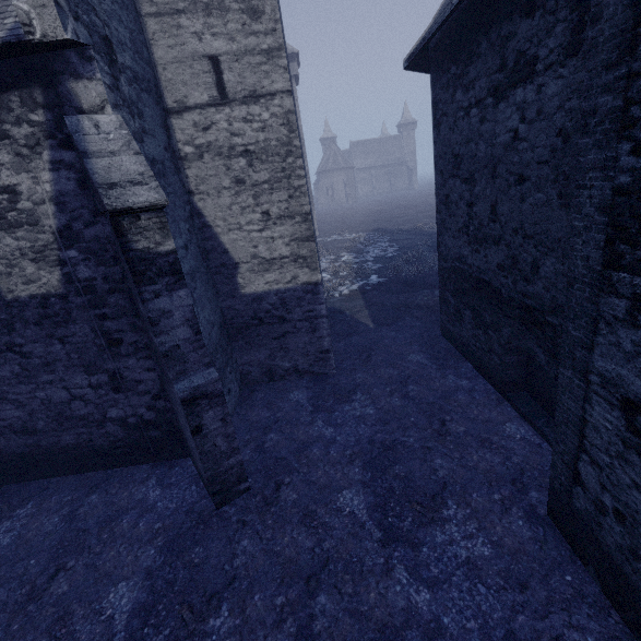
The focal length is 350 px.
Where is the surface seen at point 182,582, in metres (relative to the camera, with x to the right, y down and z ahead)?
(-1.84, 3.51, 4.86)

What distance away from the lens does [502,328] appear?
6.70 meters

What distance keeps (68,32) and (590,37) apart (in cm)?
563

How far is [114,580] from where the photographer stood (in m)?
5.05

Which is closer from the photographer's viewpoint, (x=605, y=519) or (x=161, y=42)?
(x=605, y=519)

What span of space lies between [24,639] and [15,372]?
13.0ft

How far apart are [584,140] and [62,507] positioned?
9.26 meters

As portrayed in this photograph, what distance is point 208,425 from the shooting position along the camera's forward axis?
5368 mm

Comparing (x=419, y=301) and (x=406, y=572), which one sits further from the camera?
(x=419, y=301)

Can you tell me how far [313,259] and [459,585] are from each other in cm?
632

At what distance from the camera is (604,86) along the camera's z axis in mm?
2794

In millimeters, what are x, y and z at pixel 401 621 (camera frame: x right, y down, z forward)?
(916, 3383, 4031)

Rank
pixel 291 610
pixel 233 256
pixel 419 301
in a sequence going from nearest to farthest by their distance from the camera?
pixel 291 610, pixel 233 256, pixel 419 301

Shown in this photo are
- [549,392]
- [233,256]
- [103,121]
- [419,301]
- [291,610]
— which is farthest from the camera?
[419,301]

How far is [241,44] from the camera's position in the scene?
6578mm

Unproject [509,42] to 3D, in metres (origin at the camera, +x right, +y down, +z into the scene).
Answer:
(2.76, -4.07, 4.91)

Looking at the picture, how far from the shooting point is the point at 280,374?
9289mm

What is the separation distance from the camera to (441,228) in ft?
29.3

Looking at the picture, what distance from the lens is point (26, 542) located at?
19.4 ft

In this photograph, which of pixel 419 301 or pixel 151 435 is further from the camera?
pixel 419 301

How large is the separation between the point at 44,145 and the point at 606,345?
7.48 meters

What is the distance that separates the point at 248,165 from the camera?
739 cm

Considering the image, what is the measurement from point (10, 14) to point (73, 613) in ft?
25.1
